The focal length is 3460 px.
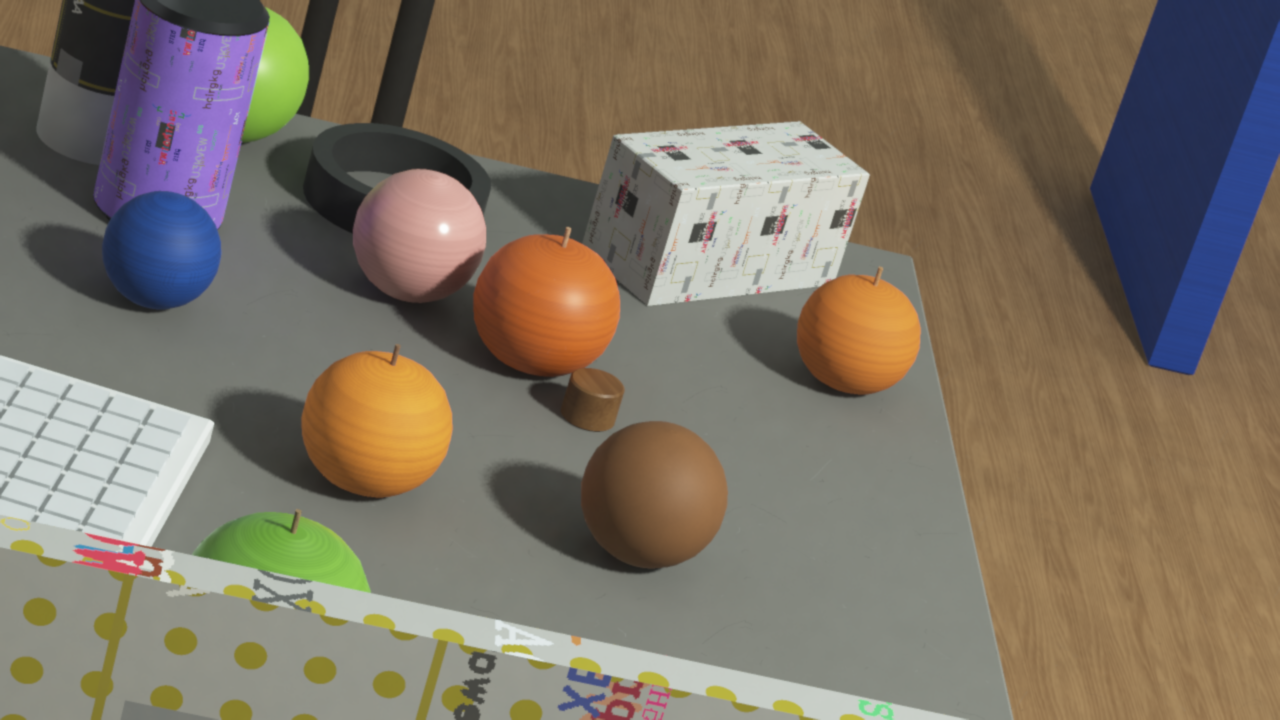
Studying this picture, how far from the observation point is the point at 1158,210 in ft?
11.485

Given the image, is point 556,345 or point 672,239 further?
point 672,239

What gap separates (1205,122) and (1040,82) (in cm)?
63.7

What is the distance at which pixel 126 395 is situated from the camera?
5.112 ft

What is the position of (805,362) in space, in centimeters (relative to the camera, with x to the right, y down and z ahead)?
(8.5, 0.1, 177.4)

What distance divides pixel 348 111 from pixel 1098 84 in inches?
41.17

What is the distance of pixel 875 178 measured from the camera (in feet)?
11.988

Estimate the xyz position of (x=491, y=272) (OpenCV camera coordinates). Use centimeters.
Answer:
(-7.2, -4.3, 168.6)

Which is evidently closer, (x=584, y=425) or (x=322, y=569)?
(x=322, y=569)

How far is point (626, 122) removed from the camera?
142.06 inches

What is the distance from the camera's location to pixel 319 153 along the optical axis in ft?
5.938

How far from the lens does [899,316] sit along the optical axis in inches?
69.15

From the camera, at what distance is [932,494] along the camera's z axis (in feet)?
5.614

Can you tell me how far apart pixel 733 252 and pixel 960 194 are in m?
1.875

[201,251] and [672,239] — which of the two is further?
[672,239]

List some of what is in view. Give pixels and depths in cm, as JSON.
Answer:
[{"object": "ball", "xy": [419, 236], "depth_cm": 170.1}]

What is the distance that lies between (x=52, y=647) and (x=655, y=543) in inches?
16.89

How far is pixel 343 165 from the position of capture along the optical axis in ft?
6.070
